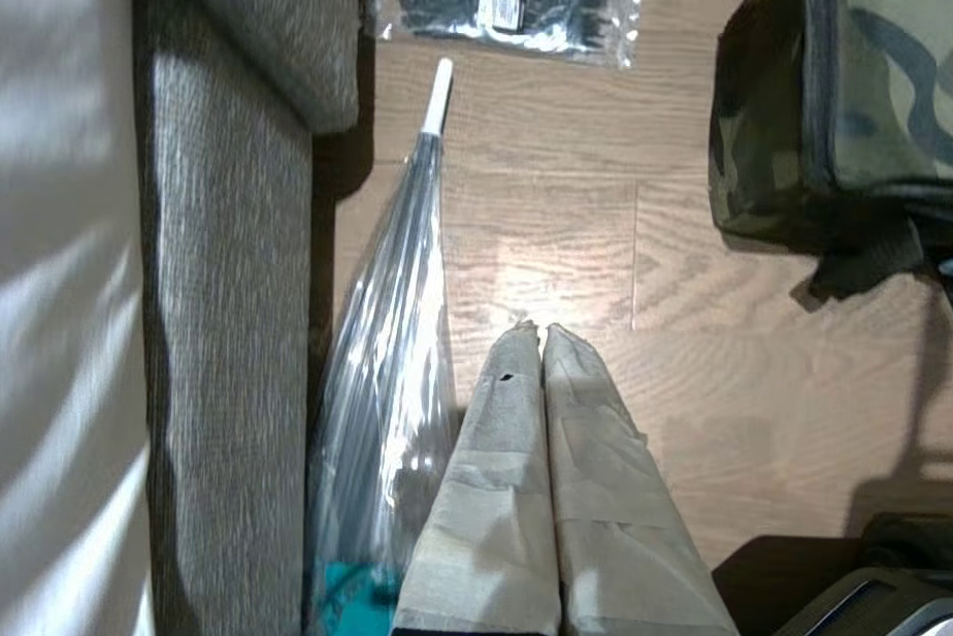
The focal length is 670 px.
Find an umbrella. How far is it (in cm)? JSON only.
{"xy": [385, 435], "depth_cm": 52.4}
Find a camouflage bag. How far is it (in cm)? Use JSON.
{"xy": [921, 140], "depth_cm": 40.9}
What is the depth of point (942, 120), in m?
0.407
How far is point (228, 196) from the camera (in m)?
0.321
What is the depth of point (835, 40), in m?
0.406
